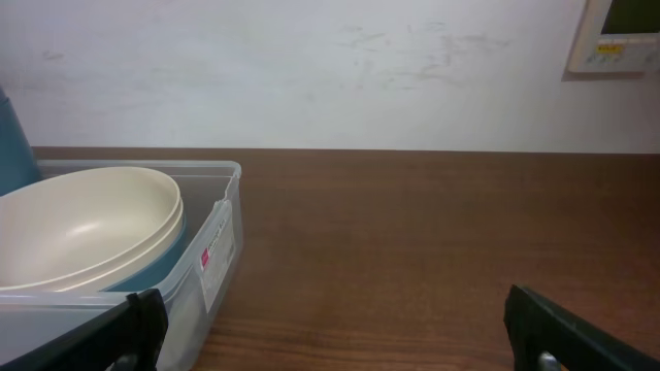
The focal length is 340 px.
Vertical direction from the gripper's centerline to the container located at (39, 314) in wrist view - Down
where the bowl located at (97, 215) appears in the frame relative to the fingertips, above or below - Above
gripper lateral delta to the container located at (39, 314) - 6.9 in to the left
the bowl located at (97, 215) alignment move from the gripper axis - 9.6 in to the left, 4.1 in down
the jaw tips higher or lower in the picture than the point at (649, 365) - Higher
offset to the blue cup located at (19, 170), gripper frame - 11.9 in to the left, 2.0 in down, 8.9 in forward
